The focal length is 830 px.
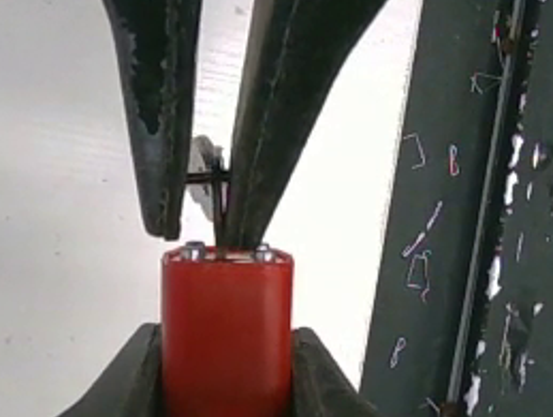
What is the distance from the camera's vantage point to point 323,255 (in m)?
0.314

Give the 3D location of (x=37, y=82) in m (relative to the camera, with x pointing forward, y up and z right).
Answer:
(0.295, 0.045, -0.085)

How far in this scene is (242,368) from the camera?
0.359 feet

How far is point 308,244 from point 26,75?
119 millimetres

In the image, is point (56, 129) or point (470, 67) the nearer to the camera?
point (56, 129)

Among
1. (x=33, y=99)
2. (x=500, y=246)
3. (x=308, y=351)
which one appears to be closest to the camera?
(x=308, y=351)

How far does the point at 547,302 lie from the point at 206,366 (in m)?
0.247

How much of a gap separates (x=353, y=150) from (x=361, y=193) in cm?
1.6

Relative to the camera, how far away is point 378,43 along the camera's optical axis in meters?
0.313

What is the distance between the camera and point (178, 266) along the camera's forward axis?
0.109 meters

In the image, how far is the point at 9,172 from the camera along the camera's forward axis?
29.5 cm

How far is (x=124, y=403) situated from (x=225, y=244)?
27 millimetres

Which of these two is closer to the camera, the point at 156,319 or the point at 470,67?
the point at 156,319

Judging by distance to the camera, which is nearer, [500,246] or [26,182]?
[26,182]

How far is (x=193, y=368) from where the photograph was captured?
109 mm

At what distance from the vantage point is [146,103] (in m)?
0.096

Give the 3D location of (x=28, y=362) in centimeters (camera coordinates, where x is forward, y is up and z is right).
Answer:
(29.9, -5.6, -9.1)

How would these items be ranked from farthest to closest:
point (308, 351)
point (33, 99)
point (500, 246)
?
point (500, 246) → point (33, 99) → point (308, 351)

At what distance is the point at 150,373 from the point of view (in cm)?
11.6

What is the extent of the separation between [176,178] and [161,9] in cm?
2.8

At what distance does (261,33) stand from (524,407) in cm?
27.3

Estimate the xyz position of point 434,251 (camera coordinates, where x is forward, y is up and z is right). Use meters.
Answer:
(0.338, -0.017, 0.063)

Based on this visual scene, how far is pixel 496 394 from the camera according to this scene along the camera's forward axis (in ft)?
1.070
